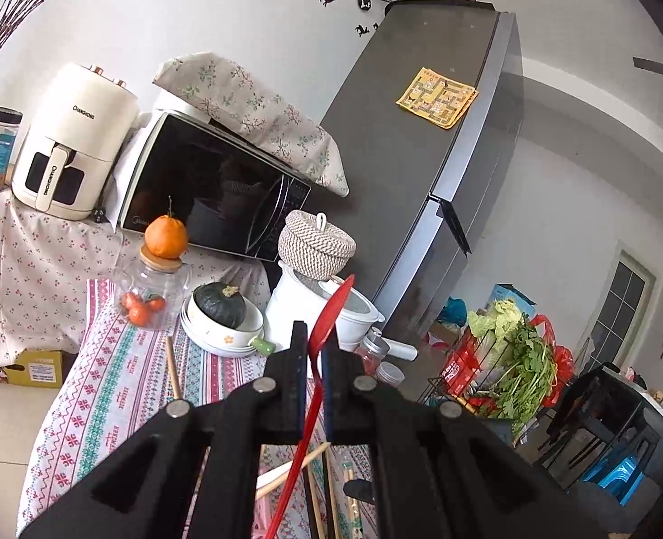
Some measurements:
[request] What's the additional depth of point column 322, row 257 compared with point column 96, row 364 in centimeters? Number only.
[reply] 30.3
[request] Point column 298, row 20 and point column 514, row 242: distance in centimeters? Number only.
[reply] 280.8
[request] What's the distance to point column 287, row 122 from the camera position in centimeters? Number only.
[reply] 56.8
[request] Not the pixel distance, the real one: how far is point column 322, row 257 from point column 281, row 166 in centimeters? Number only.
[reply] 26.3
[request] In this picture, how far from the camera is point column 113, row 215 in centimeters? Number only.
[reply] 43.8
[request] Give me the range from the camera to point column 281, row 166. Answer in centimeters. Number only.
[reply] 64.8
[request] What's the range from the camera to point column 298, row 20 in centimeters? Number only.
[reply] 70.8
